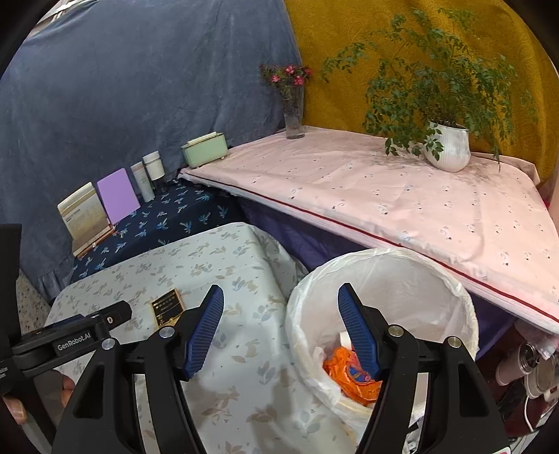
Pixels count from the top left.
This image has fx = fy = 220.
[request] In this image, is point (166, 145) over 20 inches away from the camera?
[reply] yes
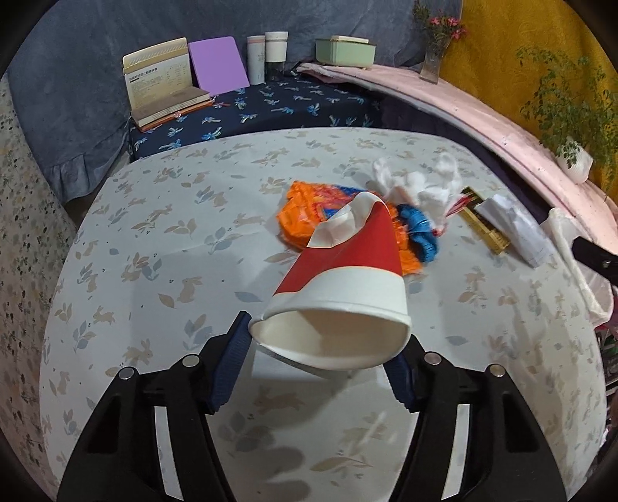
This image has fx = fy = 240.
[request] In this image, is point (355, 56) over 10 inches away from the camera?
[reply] yes
